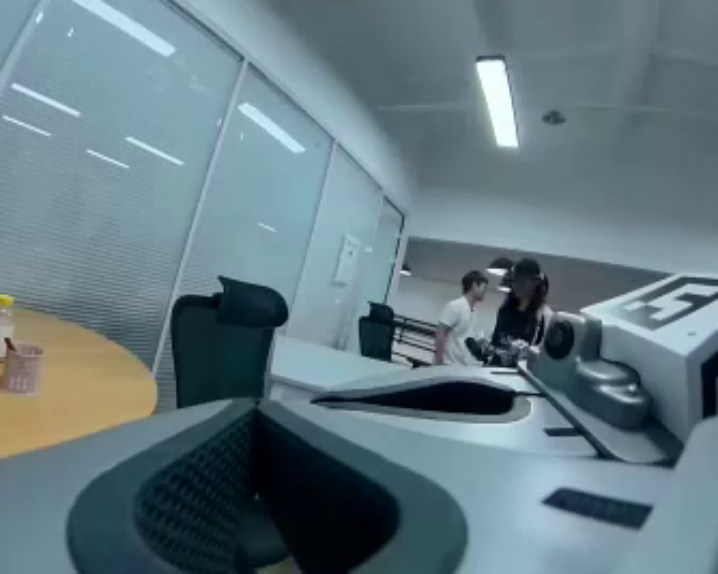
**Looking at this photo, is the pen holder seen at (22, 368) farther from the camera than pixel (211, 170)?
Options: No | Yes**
No

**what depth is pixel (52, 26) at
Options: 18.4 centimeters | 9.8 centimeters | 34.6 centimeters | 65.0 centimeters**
65.0 centimeters

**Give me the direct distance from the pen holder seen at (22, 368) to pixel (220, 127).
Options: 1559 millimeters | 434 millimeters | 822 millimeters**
1559 millimeters

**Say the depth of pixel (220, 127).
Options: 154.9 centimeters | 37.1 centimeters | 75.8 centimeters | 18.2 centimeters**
154.9 centimeters

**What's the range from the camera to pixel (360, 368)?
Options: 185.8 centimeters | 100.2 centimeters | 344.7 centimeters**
185.8 centimeters

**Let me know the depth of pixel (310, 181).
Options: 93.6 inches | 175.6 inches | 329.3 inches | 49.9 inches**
93.6 inches

